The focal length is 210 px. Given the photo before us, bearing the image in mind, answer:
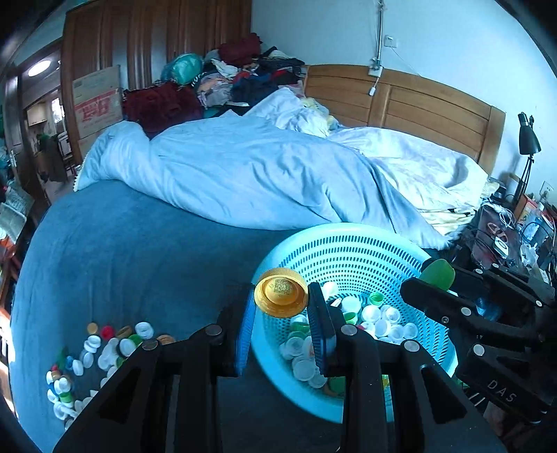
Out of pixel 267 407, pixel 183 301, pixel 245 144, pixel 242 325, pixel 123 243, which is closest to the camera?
pixel 242 325

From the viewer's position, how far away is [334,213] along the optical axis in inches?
21.77

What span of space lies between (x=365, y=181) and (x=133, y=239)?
28.08 inches

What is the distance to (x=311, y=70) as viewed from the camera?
1.267 metres

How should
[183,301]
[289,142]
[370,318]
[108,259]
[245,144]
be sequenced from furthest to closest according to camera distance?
1. [245,144]
2. [289,142]
3. [108,259]
4. [183,301]
5. [370,318]

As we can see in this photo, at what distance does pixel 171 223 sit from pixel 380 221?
60.0 cm

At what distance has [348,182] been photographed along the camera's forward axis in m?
0.592

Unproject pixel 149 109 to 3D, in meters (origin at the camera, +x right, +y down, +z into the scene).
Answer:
(-0.922, -0.900, 1.117)

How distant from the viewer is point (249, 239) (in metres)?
0.553

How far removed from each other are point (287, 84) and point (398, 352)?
1722 millimetres

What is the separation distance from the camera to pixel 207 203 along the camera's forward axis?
0.598 meters

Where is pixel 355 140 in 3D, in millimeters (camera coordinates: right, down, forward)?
(334, -417, 827)

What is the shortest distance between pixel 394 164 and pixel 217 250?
2.153ft

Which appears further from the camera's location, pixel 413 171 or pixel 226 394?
pixel 413 171

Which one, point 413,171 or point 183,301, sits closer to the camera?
point 183,301

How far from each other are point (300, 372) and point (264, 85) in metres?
1.628

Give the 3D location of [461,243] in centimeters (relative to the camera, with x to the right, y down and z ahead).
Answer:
(52.6, 2.0, 44.9)

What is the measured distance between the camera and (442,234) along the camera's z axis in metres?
0.498

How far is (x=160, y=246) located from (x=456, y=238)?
2.832ft

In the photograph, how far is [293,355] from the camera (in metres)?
0.290

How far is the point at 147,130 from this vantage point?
3.634ft

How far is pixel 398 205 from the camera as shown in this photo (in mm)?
522

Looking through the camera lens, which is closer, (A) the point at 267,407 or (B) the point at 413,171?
(A) the point at 267,407
